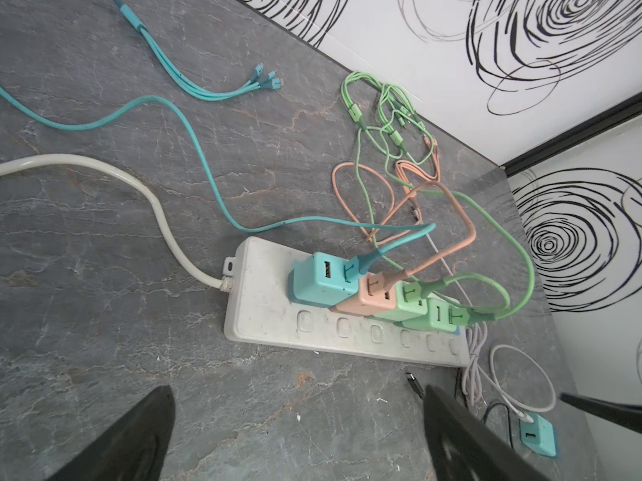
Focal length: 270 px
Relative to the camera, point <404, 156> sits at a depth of 0.47 m.
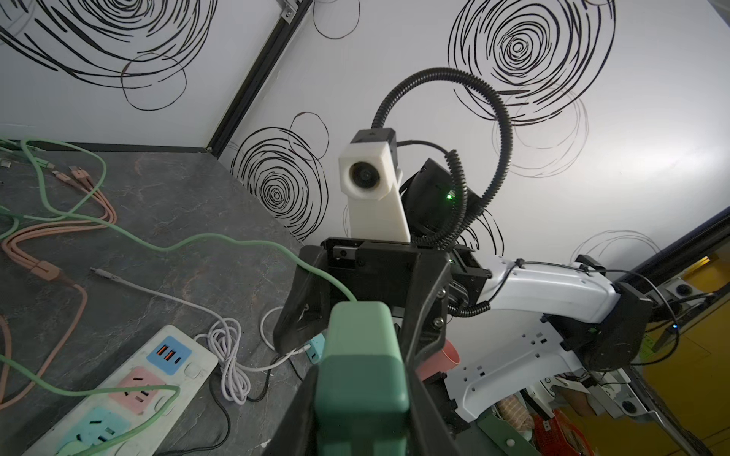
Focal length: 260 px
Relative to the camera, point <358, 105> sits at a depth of 0.66 m.
